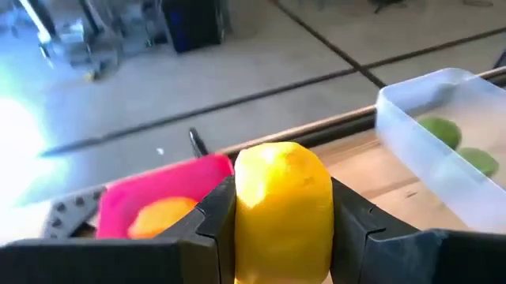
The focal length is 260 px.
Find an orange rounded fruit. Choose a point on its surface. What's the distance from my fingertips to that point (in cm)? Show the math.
Where the fingertips would meet: pixel (278, 188), depth ≈ 11.0 cm
Orange rounded fruit: pixel (162, 217), depth ≈ 23.2 cm
Ahead = object depth - fingertip depth = 23.2 - 11.0 = 12.2 cm
Right of the fingertips ≈ -9.4 cm
Down from the fingertips ≈ 4.8 cm
Distance = √(ahead² + right² + down²) = √(12.2² + (-9.4)² + 4.8²) = 16.1 cm
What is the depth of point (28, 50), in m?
3.04
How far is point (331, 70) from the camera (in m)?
2.15
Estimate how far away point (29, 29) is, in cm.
329.0
